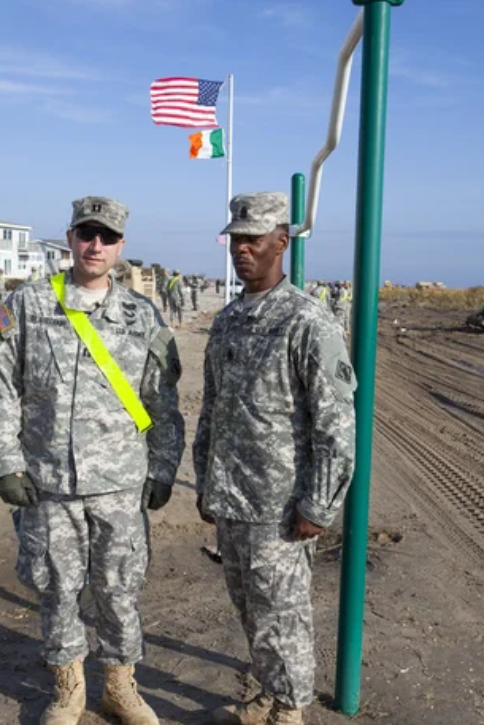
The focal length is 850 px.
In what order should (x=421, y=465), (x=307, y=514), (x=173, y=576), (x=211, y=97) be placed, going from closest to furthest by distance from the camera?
(x=307, y=514)
(x=173, y=576)
(x=421, y=465)
(x=211, y=97)

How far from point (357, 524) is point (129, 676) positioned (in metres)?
1.10

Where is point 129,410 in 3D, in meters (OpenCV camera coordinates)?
(-0.44, 0.19, 3.33)

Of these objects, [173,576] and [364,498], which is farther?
[173,576]

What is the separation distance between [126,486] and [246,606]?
2.15ft

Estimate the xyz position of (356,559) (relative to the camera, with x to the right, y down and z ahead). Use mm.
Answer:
(450, 775, 3331)

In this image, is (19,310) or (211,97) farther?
(211,97)

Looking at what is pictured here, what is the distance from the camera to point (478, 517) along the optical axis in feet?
22.4

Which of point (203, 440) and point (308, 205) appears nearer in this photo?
point (203, 440)

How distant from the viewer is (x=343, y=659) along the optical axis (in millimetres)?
3376

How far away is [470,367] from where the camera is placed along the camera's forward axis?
19276 millimetres

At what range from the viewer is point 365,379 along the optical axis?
3.21 metres

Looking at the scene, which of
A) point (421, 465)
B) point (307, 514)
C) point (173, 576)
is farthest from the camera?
point (421, 465)

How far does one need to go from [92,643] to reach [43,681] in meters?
0.45

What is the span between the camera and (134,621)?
3.36 m

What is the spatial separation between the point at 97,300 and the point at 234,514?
1.01m

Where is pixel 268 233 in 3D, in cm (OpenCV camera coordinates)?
(9, -45, 302)

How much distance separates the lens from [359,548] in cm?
331

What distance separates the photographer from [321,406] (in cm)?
288

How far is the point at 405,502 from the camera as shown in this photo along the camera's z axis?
7228 mm

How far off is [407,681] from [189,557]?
2.20 meters

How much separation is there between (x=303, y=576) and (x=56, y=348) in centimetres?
127

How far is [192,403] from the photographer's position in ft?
38.5
